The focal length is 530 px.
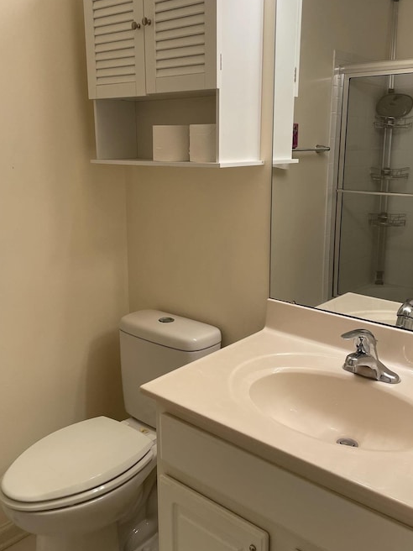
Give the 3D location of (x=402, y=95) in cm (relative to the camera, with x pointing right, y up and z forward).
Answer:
(48, 44, 130)

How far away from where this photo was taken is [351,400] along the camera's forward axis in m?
1.31

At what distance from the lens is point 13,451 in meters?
1.91

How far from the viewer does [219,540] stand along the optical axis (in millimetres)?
1206

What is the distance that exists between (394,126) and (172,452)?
3.15ft

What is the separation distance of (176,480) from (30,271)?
909 millimetres

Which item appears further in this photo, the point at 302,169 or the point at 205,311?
the point at 205,311

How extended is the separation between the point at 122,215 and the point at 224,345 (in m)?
0.65

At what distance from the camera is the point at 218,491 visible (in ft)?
3.89

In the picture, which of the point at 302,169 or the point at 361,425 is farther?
the point at 302,169

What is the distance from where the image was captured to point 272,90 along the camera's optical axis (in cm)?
152

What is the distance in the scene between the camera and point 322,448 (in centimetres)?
101

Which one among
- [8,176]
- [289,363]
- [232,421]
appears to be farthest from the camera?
[8,176]

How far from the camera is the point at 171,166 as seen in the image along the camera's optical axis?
1673 mm

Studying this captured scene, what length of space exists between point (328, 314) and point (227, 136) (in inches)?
22.7

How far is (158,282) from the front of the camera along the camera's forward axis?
203cm

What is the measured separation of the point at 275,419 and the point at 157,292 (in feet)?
2.83

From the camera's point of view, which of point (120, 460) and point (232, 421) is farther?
point (120, 460)

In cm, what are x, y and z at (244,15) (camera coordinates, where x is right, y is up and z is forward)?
(10, 71, 143)

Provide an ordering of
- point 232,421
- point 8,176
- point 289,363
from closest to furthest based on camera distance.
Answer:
point 232,421
point 289,363
point 8,176

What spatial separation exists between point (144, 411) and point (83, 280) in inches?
20.7

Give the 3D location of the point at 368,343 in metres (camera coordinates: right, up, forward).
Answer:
(0.40, -0.17, 1.34)

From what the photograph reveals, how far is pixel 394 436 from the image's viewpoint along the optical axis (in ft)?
3.97
